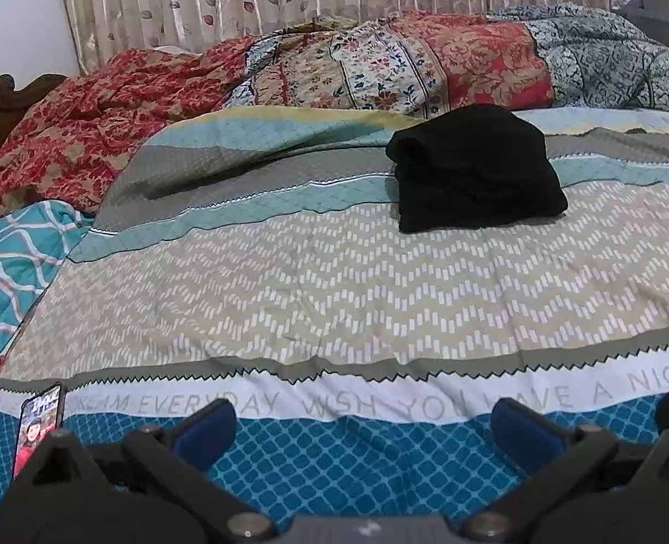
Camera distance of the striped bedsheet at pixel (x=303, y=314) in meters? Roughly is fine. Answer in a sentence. The depth is 0.39 metres.
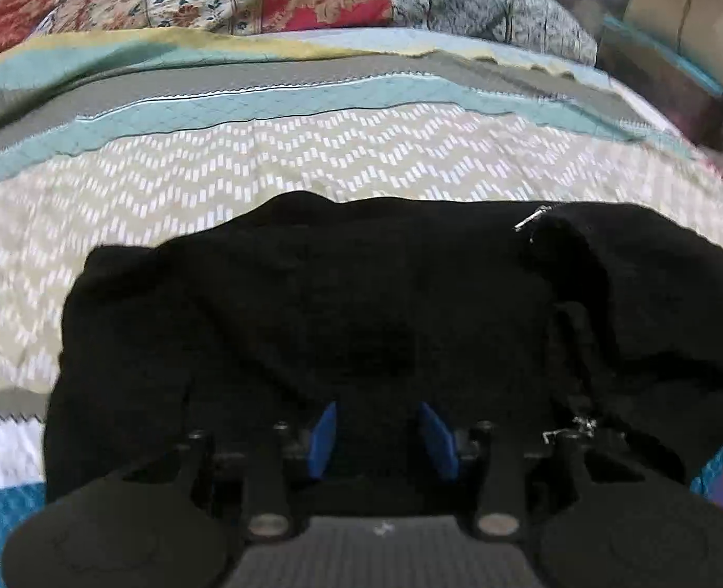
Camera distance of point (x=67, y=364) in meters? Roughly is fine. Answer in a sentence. The depth is 0.14 metres.
